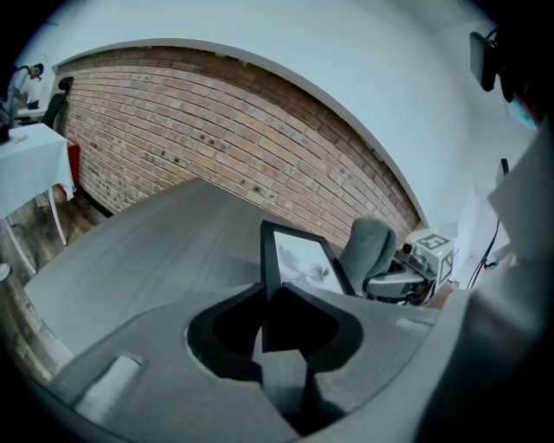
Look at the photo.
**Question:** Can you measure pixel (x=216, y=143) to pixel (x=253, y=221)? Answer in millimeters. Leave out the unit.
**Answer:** 476

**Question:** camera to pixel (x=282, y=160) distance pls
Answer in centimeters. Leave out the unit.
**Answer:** 69.3

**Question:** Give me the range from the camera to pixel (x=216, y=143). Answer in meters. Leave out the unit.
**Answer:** 0.622

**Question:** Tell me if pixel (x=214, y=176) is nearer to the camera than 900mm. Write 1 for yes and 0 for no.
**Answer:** 1

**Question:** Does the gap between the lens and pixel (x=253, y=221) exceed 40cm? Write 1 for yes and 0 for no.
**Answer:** 1

